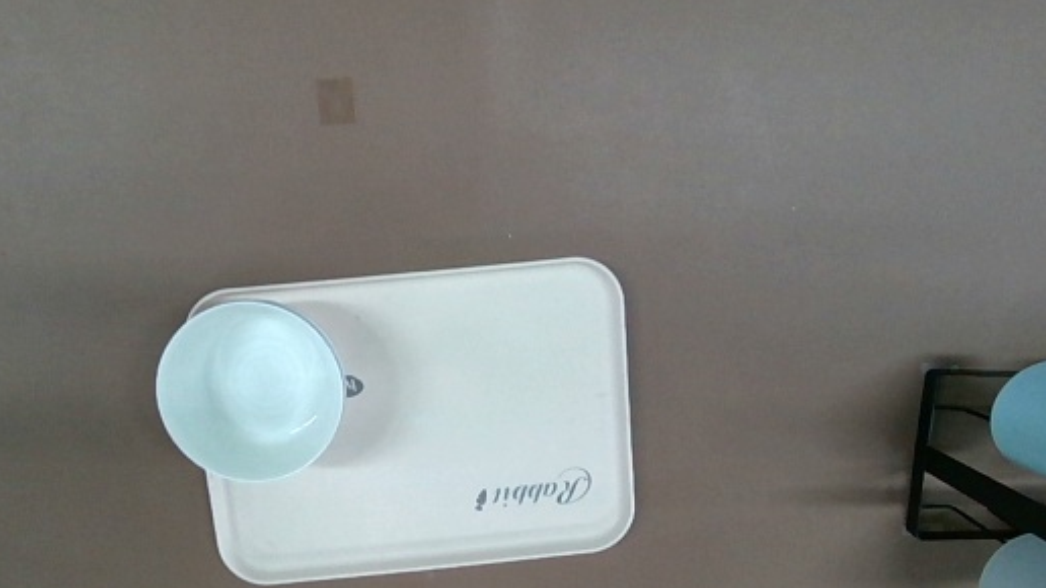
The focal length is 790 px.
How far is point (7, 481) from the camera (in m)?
0.570
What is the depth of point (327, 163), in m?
0.538
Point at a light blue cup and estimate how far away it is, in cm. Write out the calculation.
Pixel: (250, 372)
Opposite edges: (157, 391), (343, 391)
Span in the image = 343 - 157 = 186 px
Real span ~ 12.0 cm
Depth = focal length * real span / span in the image = 790 * 12.0 / 186 = 51.0 cm
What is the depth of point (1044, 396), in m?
0.478
